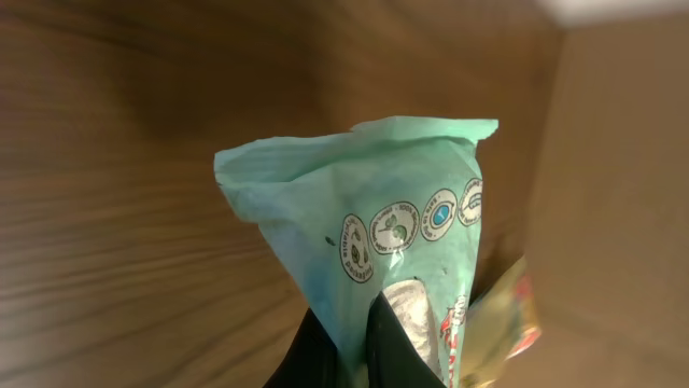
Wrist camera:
Q1. Now determine: the surface at <590, 366> or the surface at <109, 277>, which is farther from the camera?
1. the surface at <109, 277>
2. the surface at <590, 366>
A1. 2

Q2. Measured from the camera, is the surface at <501, 166> farther than the surface at <141, 337>?
1. No
2. Yes
A2. 2

Q3. Pick the farther one: the surface at <149, 66> or the surface at <553, 304>.
1. the surface at <149, 66>
2. the surface at <553, 304>
A3. 2

Q4. What's the camera's distance to the surface at <557, 28>?
1. 25cm
2. 44cm
A4. 2

